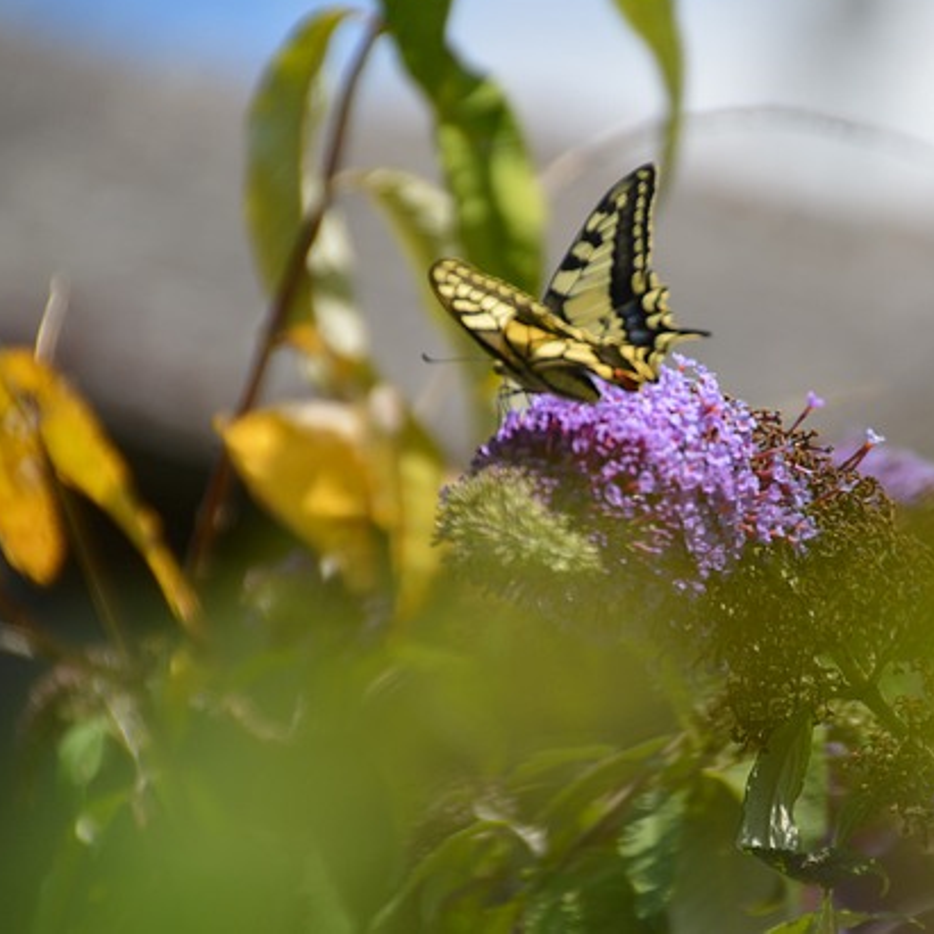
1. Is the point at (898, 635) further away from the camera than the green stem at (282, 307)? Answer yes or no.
No
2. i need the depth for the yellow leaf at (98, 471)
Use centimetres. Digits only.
62
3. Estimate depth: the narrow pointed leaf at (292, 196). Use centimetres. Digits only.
65
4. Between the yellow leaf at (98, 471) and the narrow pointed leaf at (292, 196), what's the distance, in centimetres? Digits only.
9
